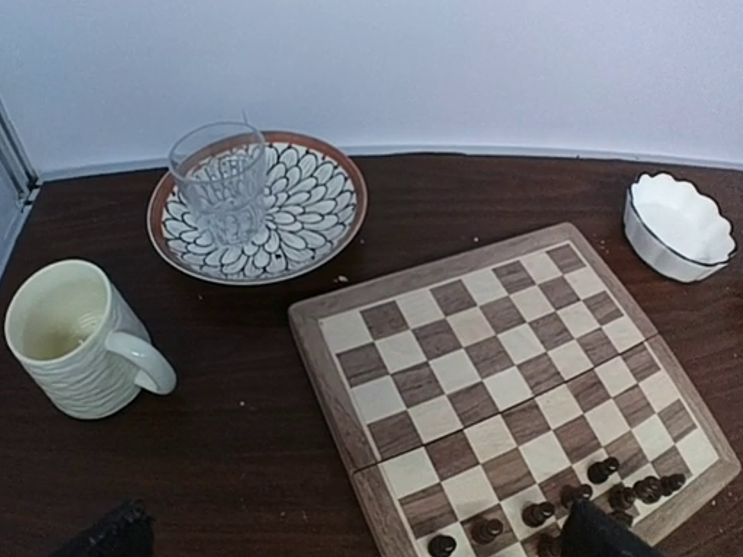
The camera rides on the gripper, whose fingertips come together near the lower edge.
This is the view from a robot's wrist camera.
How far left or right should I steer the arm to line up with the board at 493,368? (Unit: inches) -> 4.0 to the right
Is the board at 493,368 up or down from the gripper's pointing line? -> down
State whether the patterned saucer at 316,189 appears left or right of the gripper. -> left
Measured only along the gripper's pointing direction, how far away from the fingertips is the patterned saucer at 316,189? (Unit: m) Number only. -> 0.418
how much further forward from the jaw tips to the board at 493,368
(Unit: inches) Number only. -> 9.2
